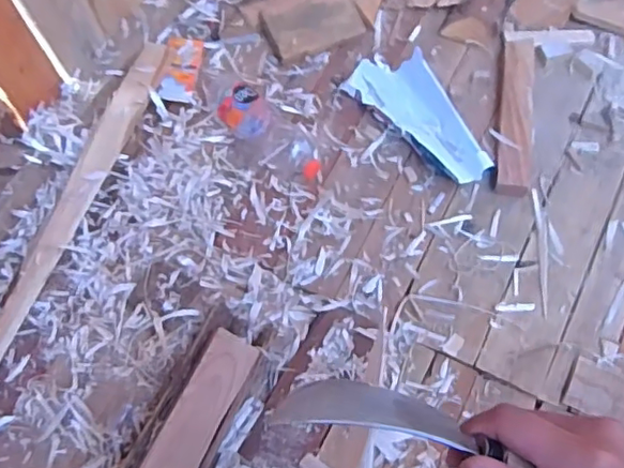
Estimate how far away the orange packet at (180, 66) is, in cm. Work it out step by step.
Edge pixels: (188, 38), (173, 103)
Physical size ≈ 10.3 cm
Apparent size = √((188 - 173)² + (103 - 38)²) = 67 px
Focal length ≈ 630 px
Distance = focal length × physical size / apparent size = 630 × 10.3 / 67 = 96.9 cm
